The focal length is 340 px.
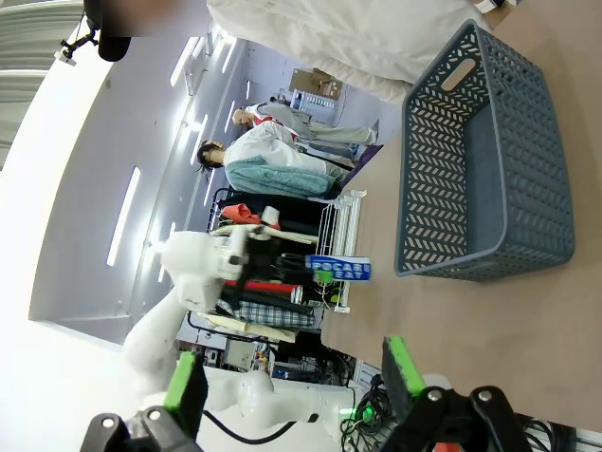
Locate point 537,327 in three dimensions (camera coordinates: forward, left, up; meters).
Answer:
(0.326, -0.280, -0.118)

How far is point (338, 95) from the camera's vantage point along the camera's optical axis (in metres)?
4.99

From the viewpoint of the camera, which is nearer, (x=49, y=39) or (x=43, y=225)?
(x=43, y=225)

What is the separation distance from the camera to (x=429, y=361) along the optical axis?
1.741 feet

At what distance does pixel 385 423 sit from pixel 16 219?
2.11 meters

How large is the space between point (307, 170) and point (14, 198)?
71.02 inches

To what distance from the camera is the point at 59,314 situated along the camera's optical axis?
1.87m

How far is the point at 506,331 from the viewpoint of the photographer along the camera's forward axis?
1.237 feet

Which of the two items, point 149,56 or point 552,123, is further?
point 149,56

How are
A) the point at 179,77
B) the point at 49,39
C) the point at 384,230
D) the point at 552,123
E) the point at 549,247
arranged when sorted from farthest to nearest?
the point at 179,77 → the point at 49,39 → the point at 384,230 → the point at 552,123 → the point at 549,247

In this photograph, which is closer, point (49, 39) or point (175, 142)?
point (49, 39)

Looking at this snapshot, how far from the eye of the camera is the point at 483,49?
33.2cm

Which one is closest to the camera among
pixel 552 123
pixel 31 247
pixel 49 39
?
pixel 552 123

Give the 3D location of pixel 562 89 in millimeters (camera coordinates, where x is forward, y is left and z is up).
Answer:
(340, -352, 186)

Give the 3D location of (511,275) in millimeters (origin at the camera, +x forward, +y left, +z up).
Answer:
(397, -282, -65)

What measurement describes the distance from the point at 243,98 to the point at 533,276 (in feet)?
19.70

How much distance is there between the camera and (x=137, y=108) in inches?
100.13

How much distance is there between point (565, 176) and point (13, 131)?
2.87 metres

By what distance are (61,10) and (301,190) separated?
8.834 ft

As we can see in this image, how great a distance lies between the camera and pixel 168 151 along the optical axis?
11.188ft

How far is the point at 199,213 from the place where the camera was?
16.320ft

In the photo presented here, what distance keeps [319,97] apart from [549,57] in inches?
190.70

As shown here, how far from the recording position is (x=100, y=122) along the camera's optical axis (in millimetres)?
2044
